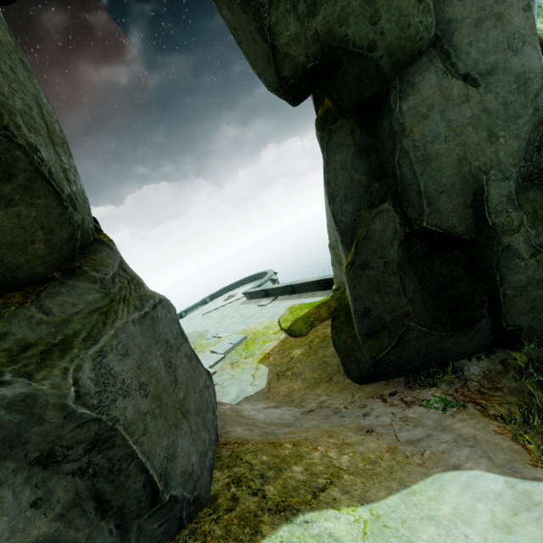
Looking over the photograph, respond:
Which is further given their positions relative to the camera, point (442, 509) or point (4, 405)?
point (442, 509)

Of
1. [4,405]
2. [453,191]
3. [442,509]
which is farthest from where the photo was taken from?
[453,191]

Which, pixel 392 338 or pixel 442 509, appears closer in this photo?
pixel 442 509

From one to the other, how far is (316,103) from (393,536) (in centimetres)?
903

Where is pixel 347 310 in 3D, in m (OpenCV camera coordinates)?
(2.26, 1.17, 8.09)

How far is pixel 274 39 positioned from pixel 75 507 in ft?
21.6

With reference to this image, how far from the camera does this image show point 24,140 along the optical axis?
6.96 ft

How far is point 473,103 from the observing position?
4875 millimetres

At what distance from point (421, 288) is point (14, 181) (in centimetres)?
674

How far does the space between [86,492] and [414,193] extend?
6225 mm

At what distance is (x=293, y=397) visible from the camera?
7.71 meters

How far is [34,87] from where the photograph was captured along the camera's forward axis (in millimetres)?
2812

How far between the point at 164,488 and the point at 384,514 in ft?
7.66

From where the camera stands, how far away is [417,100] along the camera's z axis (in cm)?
493

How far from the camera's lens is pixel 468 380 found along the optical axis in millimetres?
5613

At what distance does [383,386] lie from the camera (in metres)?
6.50

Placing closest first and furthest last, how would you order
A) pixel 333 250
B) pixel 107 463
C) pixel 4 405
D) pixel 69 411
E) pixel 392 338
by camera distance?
pixel 4 405, pixel 69 411, pixel 107 463, pixel 392 338, pixel 333 250

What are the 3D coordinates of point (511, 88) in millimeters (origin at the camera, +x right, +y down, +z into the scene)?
(4280, -3265, 4848)

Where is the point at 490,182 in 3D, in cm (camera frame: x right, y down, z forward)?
(403, -163, 499)

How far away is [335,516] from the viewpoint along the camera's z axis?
2807mm

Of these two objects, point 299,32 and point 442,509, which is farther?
point 299,32

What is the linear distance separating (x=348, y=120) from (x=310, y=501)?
260 inches

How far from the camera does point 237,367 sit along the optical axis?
38.4ft
